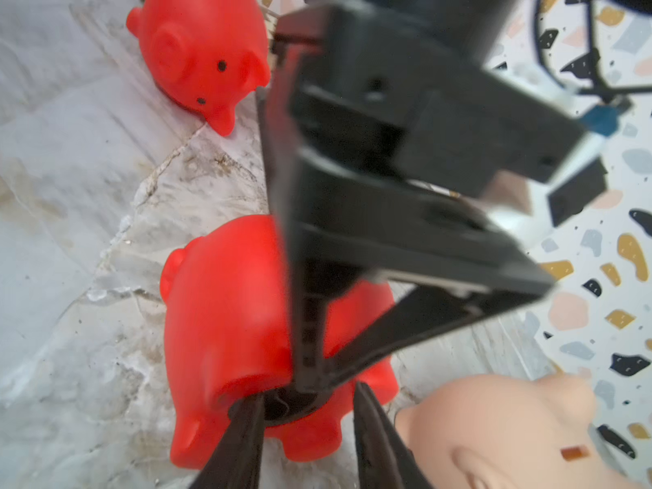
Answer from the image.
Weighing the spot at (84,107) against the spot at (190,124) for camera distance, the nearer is the spot at (84,107).
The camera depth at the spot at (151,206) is 19 centimeters.
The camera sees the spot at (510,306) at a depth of 7 centimeters.
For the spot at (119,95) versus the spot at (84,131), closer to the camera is the spot at (84,131).
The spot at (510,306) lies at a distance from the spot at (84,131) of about 26 centimeters.
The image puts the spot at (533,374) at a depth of 41 centimeters.
